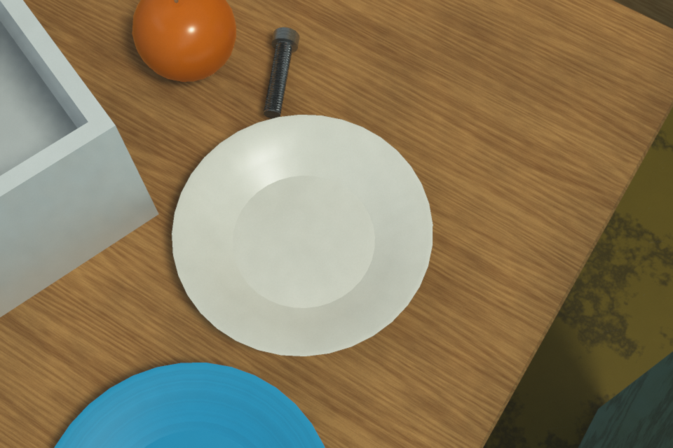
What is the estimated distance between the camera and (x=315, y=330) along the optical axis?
1.801 feet

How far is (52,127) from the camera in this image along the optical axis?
24.29 inches

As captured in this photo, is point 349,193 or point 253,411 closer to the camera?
point 253,411

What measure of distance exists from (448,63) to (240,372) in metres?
0.26

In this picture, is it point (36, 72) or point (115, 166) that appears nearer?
point (115, 166)

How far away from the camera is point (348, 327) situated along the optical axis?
1.792 feet

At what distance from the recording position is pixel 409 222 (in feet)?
1.88

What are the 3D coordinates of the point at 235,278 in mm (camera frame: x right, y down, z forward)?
(-63, 34, 570)

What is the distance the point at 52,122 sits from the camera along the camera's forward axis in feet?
2.03

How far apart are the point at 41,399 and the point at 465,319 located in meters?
0.26

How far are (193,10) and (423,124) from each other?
0.557ft

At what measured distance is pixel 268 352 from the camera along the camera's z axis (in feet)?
1.75

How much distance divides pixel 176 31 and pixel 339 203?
15.1 cm

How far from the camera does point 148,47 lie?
0.59 metres

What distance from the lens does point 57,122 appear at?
2.030 ft

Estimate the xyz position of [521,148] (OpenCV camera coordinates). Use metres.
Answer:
(0.125, -0.051, 0.610)

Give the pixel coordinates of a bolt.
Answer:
[280, 69]

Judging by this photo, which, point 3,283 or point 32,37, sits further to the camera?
point 3,283
